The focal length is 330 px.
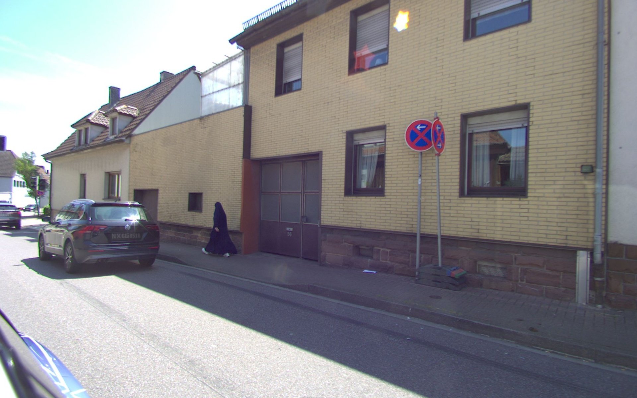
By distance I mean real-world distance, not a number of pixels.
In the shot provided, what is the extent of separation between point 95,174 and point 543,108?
2004 centimetres

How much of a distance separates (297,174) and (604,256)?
657 cm

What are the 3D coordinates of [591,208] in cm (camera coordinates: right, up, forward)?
(393, -15, 469)

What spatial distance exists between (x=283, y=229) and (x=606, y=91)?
7.24m

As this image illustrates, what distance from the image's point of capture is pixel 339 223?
7630 mm

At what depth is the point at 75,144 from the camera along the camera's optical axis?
819 inches

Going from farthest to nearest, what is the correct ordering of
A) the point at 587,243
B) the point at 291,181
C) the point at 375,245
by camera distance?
the point at 291,181 > the point at 375,245 > the point at 587,243

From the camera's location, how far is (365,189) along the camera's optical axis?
756 cm

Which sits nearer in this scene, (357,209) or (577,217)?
(577,217)

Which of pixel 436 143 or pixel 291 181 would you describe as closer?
pixel 436 143

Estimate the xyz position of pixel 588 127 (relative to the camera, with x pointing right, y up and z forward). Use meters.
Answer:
(3.93, 0.98, 4.73)

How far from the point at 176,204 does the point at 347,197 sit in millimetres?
7640

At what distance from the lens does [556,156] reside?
496cm

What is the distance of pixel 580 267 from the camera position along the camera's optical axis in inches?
186

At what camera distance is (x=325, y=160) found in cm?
796

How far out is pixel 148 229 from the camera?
7153mm

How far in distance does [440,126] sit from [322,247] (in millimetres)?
3789

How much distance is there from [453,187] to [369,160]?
2.37 meters

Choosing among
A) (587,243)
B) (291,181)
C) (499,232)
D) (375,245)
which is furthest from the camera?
(291,181)

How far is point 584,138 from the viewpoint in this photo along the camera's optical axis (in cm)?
474

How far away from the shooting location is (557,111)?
4.98 metres

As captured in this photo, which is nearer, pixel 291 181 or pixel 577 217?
pixel 577 217

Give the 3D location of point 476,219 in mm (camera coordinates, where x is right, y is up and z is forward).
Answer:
(2791, -362, 5665)
